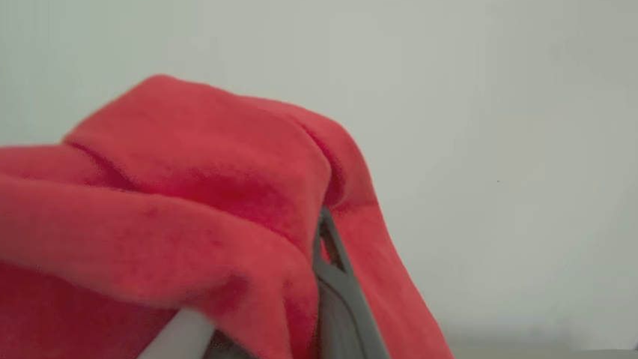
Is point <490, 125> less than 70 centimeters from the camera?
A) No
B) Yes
B) Yes

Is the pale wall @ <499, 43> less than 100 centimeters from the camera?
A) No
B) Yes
B) Yes

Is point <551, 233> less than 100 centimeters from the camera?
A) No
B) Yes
B) Yes

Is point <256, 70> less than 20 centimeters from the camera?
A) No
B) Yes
A) No

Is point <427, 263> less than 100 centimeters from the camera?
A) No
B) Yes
B) Yes

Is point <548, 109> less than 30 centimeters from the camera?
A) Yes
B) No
B) No

